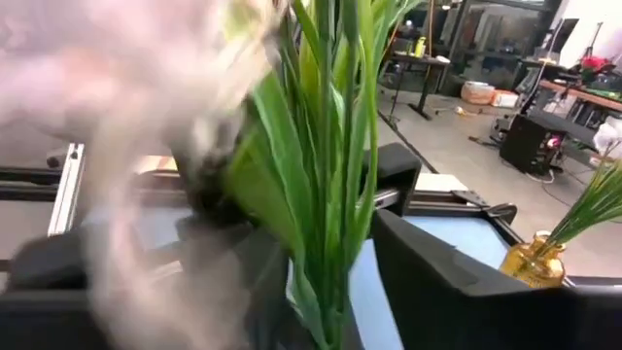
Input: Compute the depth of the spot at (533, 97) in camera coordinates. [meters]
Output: The spot at (533, 97) sits about 3.387 meters away.
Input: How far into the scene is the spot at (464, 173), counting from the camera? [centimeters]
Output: I'd say 281.4 centimeters.
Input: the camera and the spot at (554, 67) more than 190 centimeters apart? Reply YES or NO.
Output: YES
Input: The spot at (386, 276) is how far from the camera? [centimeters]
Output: It's roughly 9.5 centimeters from the lens.
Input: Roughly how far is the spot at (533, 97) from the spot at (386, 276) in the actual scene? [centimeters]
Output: Around 416.0 centimeters, point to point.
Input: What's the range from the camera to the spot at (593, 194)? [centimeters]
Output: 34.0 centimeters, roughly.
